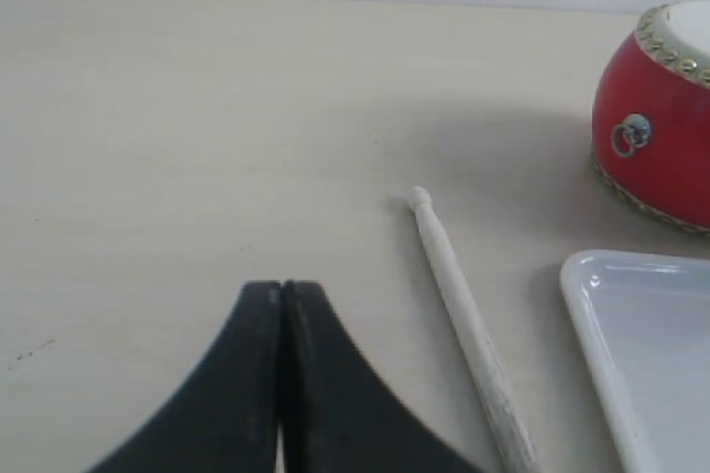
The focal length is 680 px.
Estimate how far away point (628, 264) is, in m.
0.38
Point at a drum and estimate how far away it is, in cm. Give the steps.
Pixel: (673, 119)
Edge pixels: (660, 7), (660, 215)
Size in the image = 215 - 7 = 208 px
Actual size ≈ 12.9 cm
Depth = focal length × actual size / size in the image = 680 × 12.9 / 208 = 42.2 cm
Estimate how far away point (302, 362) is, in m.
0.09
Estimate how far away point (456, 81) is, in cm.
56.7
